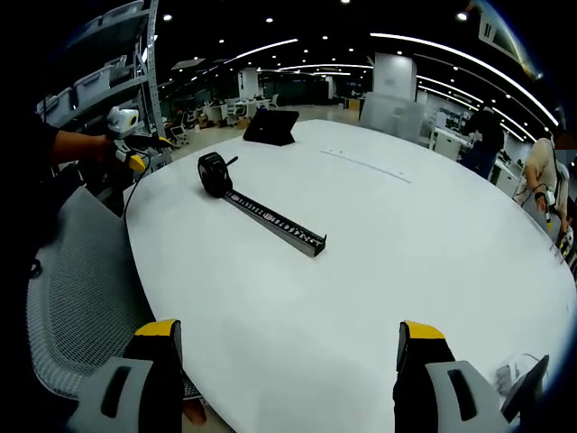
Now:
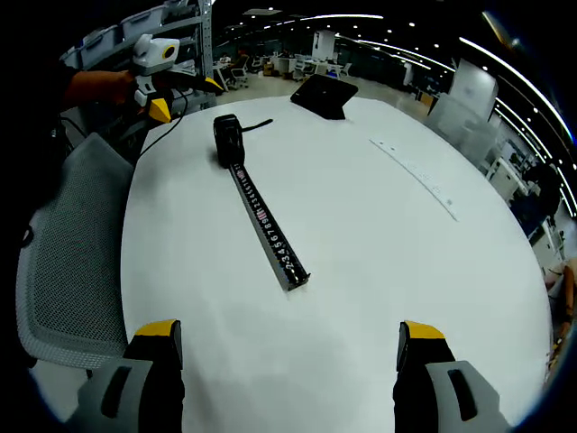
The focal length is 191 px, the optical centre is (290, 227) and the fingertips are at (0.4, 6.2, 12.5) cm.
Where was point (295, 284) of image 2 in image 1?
[317, 249]
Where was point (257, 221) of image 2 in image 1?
[267, 221]
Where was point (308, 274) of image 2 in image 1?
[324, 238]
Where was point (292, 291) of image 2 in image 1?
[317, 256]
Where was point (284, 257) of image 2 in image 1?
[301, 235]
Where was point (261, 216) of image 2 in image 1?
[268, 217]
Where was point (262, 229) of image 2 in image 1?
[274, 225]
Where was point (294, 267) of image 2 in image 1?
[311, 238]
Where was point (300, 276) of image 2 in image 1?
[319, 241]
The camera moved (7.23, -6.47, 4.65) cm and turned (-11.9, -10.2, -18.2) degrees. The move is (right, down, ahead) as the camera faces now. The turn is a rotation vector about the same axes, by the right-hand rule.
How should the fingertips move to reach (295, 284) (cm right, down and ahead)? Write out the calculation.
In image 1: (317, 249)
Lens distortion: small
Without the rotation = (317, 249) rotated by (11.9, 10.2, 18.2) degrees = (350, 223)
Shift in y = 223 - 284 = -61 px
Pixels from centre = 223 - 227 = -4 px
Depth = (focal length * move down - pixels from centre * move ahead) / shift = (191 * (-6.47) - (-4) * 4.65) / (-61) = (-1235.77 - (-18.6)) / (-61) = -1217.17 / (-61) = 20.0 cm
Right of the camera ≈ 0.5 cm
Down from the camera ≈ 6.2 cm
Offset = (right, down, depth) - fingertips = (0.5, 6.2, 20.0) - (0.4, 6.2, 12.5) = (0.1, 0.0, 7.5) cm
Is that point where the fingertips would close? no
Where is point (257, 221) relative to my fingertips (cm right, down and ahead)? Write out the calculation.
In image 1: (267, 221)
Lens distortion: small
Without the rotation = (267, 221) rotated by (11.9, 10.2, 18.2) degrees = (310, 179)
Shift in x = 310 - 257 = 53 px
Pixels from centre = 310 - 290 = 20 px
Depth = (focal length * move right - pixels from centre * move ahead) / shift = (191 * 7.23 - 20 * 4.65) / 53 = (1380.93 - 93) / 53 = 1287.93 / 53 = 24.3 cm
Right of the camera = (x - centre x) * depth / focal length = (257 - 290) * 24.3 / 191 = -4.2 cm
Down from the camera = (y - centre y) * depth / focal length = (221 - 227) * 24.3 / 191 = -0.8 cm
Offset = (right, down, depth) - fingertips = (-4.2, -0.8, 24.3) - (0.4, 6.2, 12.5) = (-4.6, -7.0, 11.8) cm
Is that point where the fingertips would close? no
